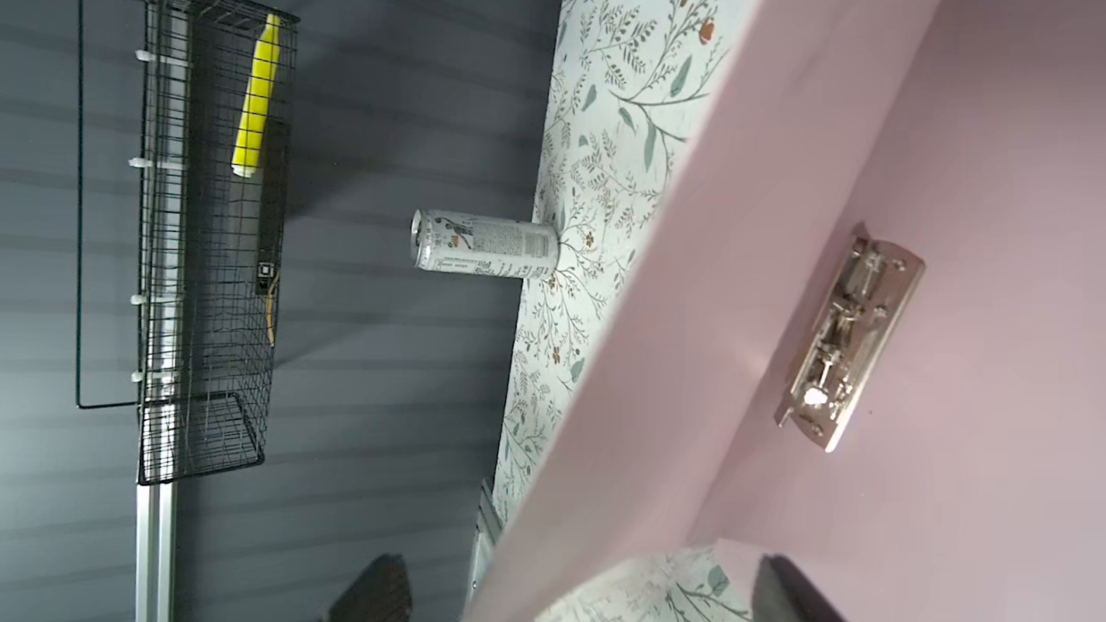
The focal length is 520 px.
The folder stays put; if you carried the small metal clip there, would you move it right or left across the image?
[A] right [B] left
A
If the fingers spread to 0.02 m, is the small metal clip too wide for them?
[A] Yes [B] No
A
